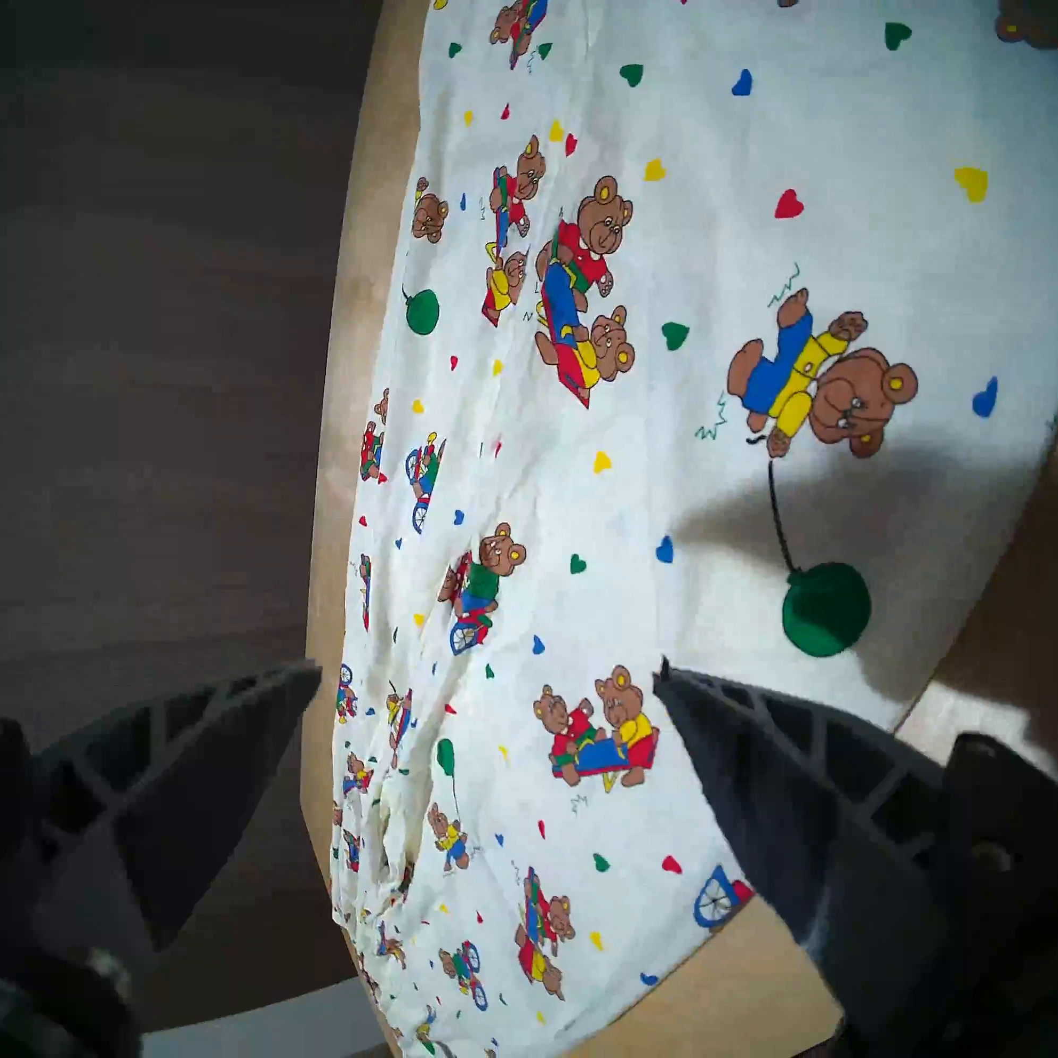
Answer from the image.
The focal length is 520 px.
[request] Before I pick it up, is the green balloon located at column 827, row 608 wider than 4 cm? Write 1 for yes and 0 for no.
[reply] 0
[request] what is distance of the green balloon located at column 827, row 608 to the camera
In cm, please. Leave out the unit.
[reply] 13.5
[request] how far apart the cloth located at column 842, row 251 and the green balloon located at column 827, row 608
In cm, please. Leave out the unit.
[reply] 9.7
